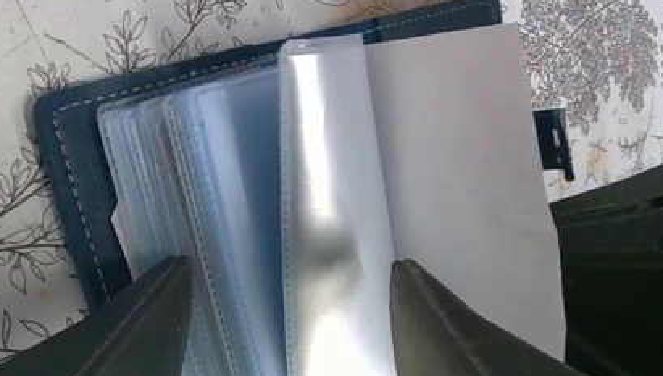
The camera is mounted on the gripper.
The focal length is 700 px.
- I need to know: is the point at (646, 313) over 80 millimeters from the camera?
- Yes
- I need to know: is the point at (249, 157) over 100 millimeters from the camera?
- Yes
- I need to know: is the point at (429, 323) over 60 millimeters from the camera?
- Yes
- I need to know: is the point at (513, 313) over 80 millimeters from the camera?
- Yes
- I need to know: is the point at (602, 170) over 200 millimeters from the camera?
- Yes
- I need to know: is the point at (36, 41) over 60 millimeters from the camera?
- Yes
